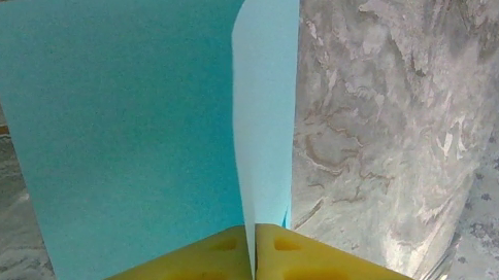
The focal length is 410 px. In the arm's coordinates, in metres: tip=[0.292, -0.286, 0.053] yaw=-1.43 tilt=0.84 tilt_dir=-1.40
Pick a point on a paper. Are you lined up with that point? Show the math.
Paper: pixel (120, 78)
Spot straight below the gripper: (164, 188)
Error right in the picture ≈ -0.008 m
Error up in the picture ≈ 0.034 m
Picture right, in the arm's axes = (cos(yaw), sin(yaw)) = (cos(-1.43), sin(-1.43)) = (0.140, -0.990)
Picture up, in the arm's axes = (-sin(yaw), cos(yaw)) = (0.990, 0.140)
Move = error right × picture right + error up × picture up = -0.008 × (0.140, -0.990) + 0.034 × (0.990, 0.140) = (0.033, 0.013) m
Goal = tip + move = (0.292, -0.286) + (0.033, 0.013) = (0.325, -0.273) m
Length of the move = √(0.033² + 0.013²) = 0.035 m
Lined up (within 0.02 m)? 0.035 ≥ 0.02, so no
